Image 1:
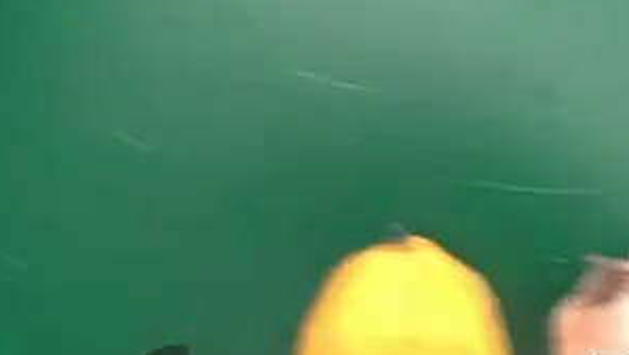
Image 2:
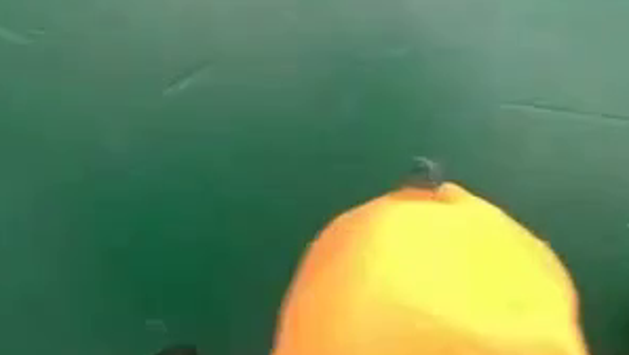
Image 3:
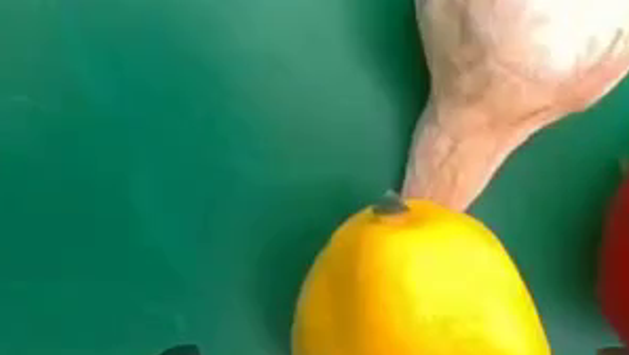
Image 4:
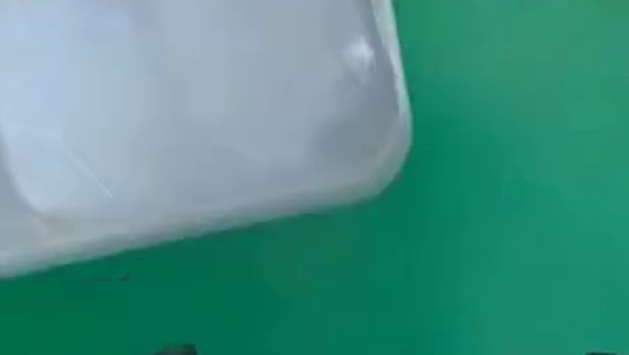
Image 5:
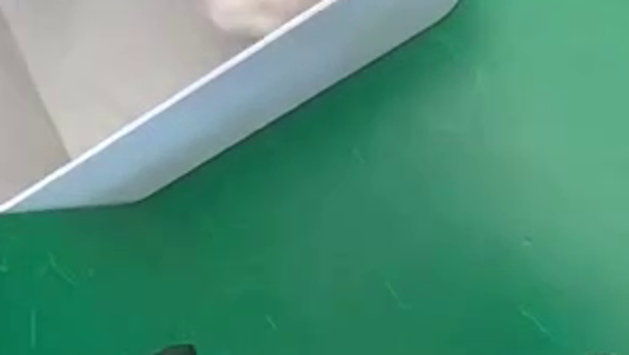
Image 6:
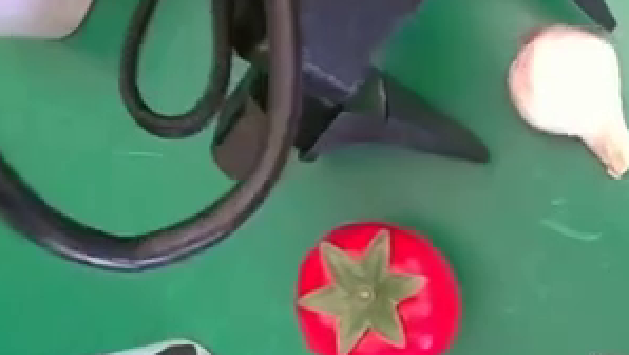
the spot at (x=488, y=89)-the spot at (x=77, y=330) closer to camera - the spot at (x=488, y=89)
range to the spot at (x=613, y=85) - 258 millimetres
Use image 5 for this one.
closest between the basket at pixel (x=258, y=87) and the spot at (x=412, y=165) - the basket at pixel (x=258, y=87)
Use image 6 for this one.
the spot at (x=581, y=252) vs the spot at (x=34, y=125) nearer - the spot at (x=581, y=252)
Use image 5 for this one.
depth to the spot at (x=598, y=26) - 248 millimetres
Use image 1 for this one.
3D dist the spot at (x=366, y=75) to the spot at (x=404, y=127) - 16 millimetres
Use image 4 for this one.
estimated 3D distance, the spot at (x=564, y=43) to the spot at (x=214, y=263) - 182 millimetres
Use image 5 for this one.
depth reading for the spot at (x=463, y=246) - 251 millimetres
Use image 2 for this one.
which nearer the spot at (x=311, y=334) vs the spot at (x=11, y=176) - the spot at (x=311, y=334)
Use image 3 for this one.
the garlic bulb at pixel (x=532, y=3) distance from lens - 109 millimetres
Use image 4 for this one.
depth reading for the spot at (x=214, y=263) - 321 millimetres
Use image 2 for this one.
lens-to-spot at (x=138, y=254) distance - 122 millimetres
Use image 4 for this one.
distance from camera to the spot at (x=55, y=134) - 323 millimetres
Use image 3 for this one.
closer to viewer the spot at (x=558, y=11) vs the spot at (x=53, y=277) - the spot at (x=558, y=11)
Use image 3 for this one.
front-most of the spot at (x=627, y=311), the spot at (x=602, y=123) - the spot at (x=627, y=311)
